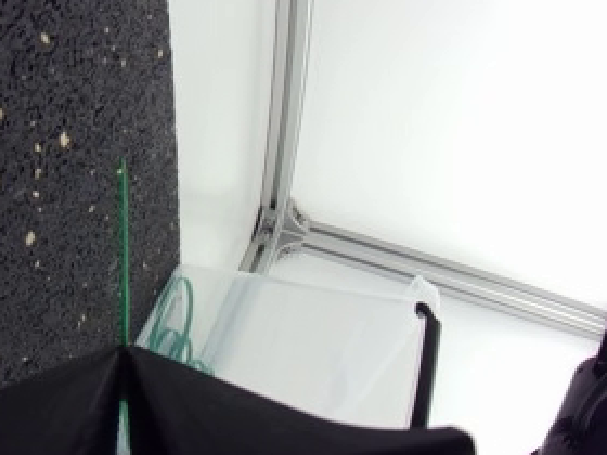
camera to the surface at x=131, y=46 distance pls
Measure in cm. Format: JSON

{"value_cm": 18.3}

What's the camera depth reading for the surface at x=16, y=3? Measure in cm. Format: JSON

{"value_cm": 10.6}

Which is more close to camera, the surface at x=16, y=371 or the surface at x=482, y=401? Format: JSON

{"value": "surface at x=16, y=371"}

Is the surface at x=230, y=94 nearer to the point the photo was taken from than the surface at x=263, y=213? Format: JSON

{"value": true}

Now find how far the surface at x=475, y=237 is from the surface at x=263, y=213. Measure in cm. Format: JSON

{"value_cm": 35.5}

